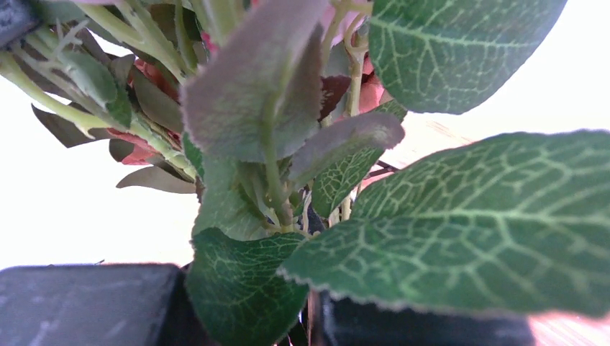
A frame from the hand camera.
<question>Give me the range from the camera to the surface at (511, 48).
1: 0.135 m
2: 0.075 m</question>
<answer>2: 0.075 m</answer>
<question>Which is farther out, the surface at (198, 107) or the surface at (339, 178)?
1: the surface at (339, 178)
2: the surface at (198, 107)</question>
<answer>1: the surface at (339, 178)</answer>
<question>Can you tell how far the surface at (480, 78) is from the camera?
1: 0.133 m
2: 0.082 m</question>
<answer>2: 0.082 m</answer>
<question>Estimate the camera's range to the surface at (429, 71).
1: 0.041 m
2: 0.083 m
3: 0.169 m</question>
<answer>2: 0.083 m</answer>
